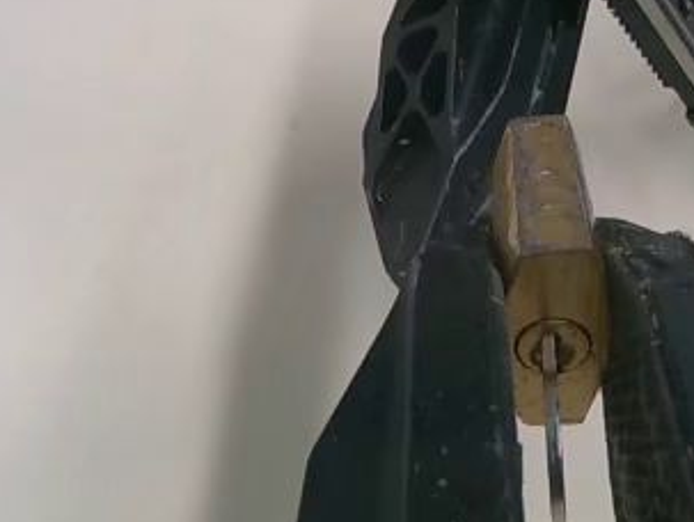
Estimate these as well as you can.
1. Which of the point at x=408, y=122 and the small golden-yellow brass padlock at x=548, y=269 is the camera farther from?
point at x=408, y=122
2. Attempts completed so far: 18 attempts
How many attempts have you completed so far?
18 attempts
3. Estimate the true distance between the small golden-yellow brass padlock at x=548, y=269 and the point at x=562, y=28. Give it in cm.
6.6
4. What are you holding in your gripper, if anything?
I'm holding a brass-coloured padlock body between my dark fingers.
5. What's the range from the camera to the point at x=74, y=209? Give it in cm.
32.1
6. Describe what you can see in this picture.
Two dark, scuffed gripper fingers grip a worn brass-coloured block with a thin silver metal piece at its round keyhole, against a plain pale background.
